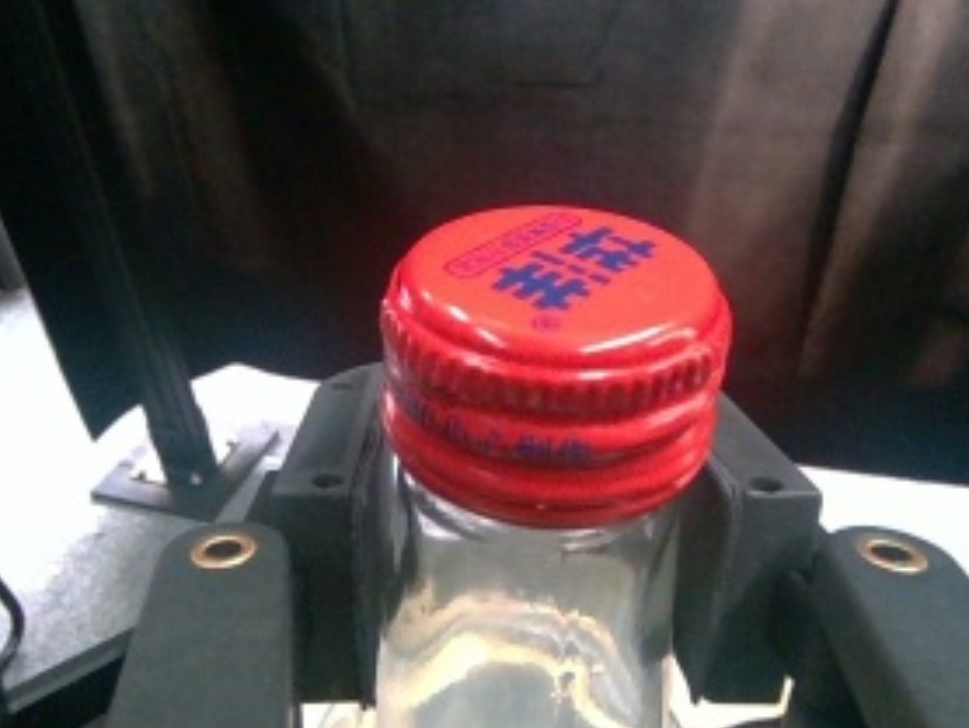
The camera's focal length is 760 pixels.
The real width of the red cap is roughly 33 mm.
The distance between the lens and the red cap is 73 mm.
